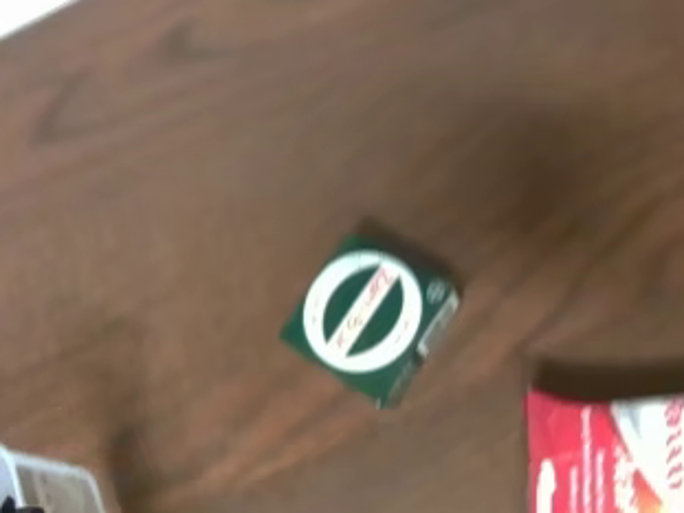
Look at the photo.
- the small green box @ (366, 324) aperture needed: 6.3 cm.
